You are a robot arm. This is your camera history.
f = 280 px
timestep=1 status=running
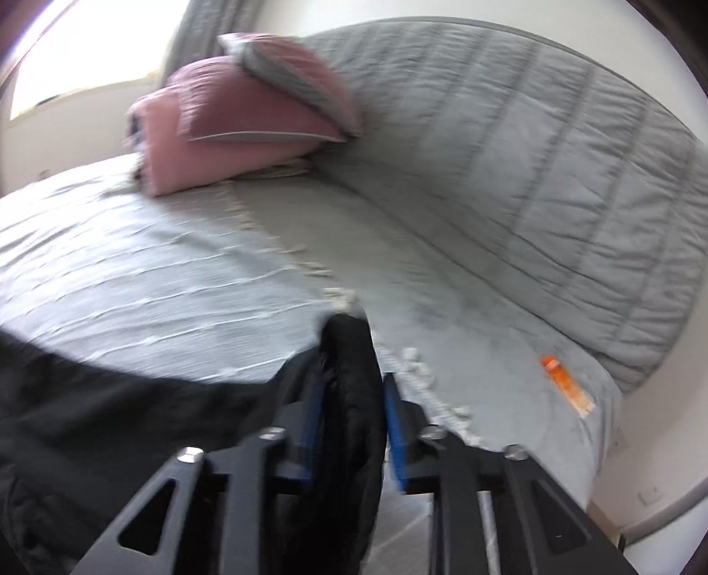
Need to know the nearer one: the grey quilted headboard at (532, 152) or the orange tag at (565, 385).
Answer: orange tag
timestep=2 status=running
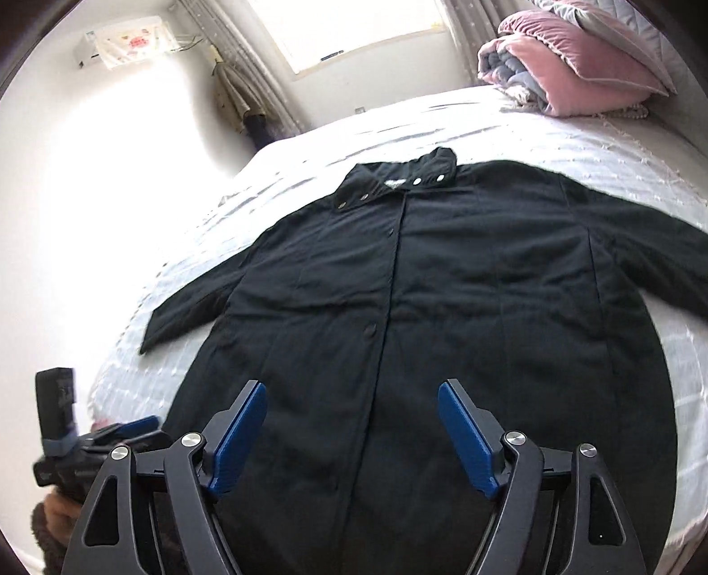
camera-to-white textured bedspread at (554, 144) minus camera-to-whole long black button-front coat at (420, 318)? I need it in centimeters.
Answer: 16.8
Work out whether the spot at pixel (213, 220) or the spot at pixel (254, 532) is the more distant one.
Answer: spot at pixel (213, 220)
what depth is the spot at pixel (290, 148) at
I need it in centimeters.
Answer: 125.5
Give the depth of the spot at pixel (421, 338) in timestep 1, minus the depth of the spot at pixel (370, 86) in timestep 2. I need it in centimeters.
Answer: -162.3
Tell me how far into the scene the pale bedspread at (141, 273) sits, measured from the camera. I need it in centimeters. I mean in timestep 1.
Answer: 31.9
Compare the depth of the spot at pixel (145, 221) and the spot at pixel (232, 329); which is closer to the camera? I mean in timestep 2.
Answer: spot at pixel (232, 329)
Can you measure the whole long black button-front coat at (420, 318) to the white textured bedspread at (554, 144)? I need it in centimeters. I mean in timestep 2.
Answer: 56.3
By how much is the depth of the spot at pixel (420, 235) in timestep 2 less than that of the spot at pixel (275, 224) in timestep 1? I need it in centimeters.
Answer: 14.8
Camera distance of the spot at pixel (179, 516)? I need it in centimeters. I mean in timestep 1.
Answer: 3.6
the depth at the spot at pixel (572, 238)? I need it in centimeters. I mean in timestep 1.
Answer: 38.4
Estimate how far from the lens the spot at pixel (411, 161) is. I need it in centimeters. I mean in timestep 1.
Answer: 60.5
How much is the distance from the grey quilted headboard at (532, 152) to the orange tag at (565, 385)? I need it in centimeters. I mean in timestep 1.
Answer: 42.5
